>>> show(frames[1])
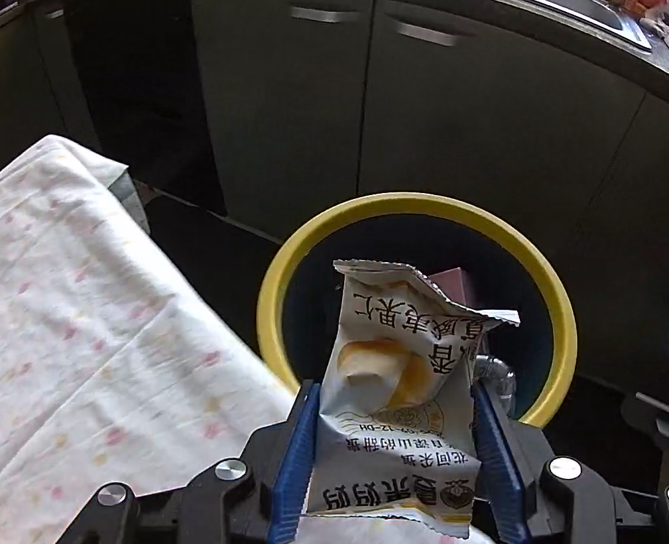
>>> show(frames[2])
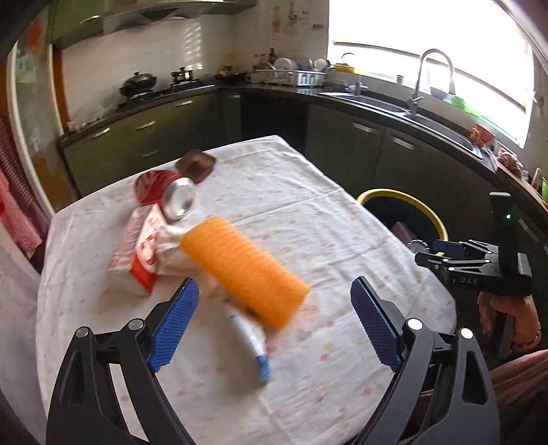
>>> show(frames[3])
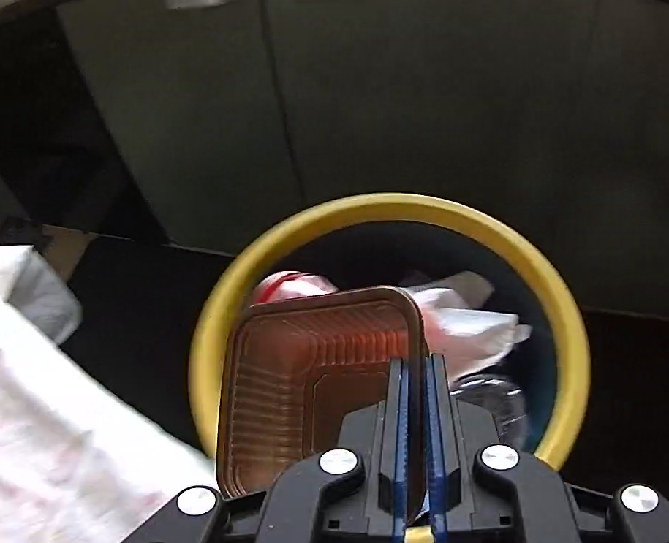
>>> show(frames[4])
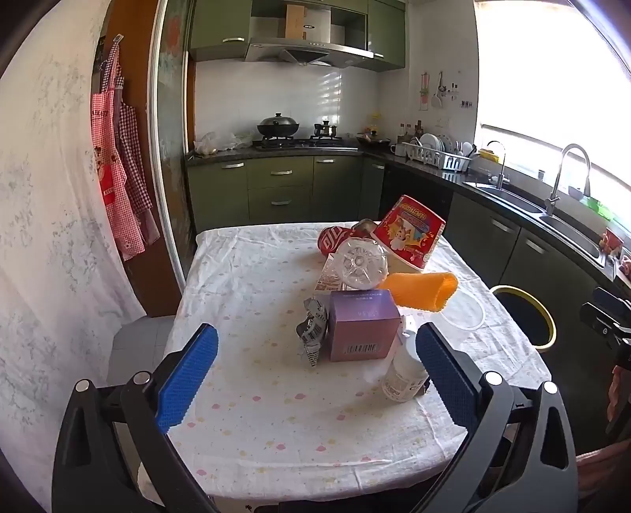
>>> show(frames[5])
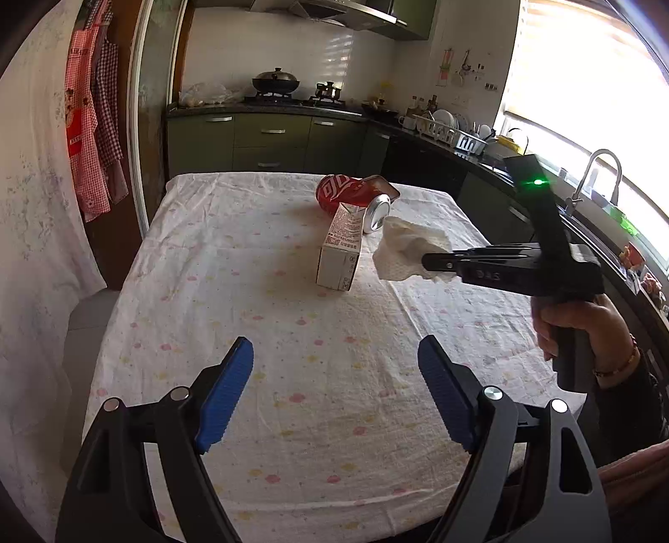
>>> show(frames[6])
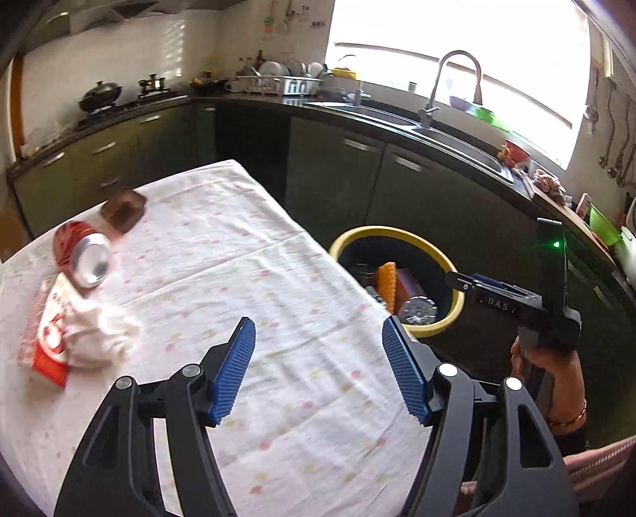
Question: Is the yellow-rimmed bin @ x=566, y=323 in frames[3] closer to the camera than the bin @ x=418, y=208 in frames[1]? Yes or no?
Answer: Yes.

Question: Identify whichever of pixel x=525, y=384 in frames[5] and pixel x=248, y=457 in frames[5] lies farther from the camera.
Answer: pixel x=525, y=384 in frames[5]

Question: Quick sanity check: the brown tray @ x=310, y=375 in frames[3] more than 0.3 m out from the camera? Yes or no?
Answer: No.

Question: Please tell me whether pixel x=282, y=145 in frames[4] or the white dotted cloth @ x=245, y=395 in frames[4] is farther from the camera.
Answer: pixel x=282, y=145 in frames[4]

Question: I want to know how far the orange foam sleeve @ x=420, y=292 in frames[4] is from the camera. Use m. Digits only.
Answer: 0.265

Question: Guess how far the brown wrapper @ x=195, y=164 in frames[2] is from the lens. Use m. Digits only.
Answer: 0.392

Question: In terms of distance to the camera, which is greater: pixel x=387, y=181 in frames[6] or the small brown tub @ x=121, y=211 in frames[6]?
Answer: pixel x=387, y=181 in frames[6]

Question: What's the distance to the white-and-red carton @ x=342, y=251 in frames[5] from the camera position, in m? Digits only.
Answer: 0.249

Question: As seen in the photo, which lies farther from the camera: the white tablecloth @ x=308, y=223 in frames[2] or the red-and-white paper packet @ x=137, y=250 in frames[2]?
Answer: white tablecloth

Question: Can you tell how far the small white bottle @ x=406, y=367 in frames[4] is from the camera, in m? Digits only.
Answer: 0.210

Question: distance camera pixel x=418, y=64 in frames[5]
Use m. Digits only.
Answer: 1.490

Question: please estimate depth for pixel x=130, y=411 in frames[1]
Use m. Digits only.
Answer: 0.184

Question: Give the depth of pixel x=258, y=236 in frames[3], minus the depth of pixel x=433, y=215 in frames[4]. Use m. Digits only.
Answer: 0.557

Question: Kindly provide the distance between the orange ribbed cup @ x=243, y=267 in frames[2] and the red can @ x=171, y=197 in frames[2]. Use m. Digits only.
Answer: 0.159

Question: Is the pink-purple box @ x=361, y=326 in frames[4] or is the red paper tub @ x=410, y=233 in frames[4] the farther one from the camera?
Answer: red paper tub

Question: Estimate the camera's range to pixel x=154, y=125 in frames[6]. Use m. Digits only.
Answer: 1.046

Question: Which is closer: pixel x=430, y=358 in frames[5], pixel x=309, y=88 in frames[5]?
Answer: pixel x=430, y=358 in frames[5]

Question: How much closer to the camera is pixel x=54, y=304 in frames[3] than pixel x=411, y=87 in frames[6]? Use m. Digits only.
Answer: 0.508

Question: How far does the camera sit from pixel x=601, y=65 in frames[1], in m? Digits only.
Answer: 0.395

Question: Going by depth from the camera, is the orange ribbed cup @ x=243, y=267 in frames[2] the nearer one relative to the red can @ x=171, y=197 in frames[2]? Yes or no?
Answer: Yes.

